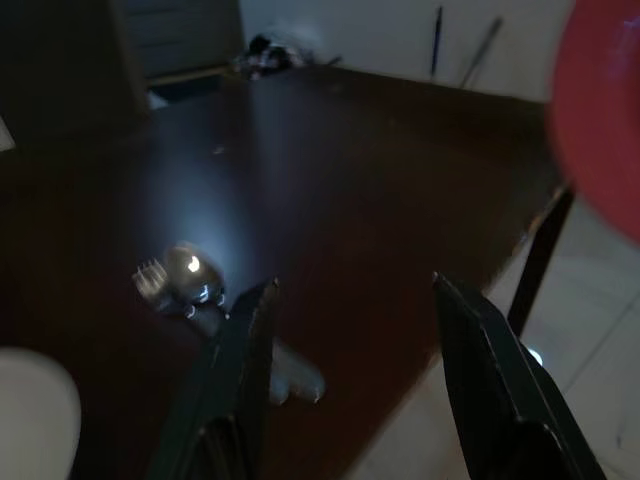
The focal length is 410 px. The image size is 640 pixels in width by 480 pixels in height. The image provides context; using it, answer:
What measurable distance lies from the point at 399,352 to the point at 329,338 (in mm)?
48

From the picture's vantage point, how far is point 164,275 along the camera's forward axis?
0.32m

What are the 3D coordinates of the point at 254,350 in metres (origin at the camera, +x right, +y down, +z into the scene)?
(-0.014, 0.023, 0.082)

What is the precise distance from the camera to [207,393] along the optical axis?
68mm

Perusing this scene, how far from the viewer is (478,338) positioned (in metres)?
0.08

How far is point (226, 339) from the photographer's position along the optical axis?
81mm

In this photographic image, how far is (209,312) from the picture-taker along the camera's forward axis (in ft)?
1.00

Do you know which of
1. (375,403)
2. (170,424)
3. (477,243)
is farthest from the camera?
(477,243)

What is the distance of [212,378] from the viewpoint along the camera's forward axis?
0.07 metres

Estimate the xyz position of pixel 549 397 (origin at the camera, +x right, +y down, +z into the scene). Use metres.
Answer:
(0.038, 0.027, 0.069)

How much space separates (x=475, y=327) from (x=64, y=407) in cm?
20.4

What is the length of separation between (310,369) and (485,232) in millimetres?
224

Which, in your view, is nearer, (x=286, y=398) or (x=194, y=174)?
(x=286, y=398)

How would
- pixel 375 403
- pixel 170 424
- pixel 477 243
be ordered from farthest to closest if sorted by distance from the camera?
pixel 477 243 → pixel 375 403 → pixel 170 424

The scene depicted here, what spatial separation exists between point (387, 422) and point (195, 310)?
0.16 m

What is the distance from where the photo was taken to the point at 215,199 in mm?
454

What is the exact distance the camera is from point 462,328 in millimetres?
90

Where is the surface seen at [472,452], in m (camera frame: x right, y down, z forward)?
(0.029, 0.041, 0.078)

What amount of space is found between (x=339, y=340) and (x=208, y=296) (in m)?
0.11

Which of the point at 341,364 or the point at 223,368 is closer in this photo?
the point at 223,368

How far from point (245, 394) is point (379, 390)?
0.635 ft

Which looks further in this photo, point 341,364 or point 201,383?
point 341,364

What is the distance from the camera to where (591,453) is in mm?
63
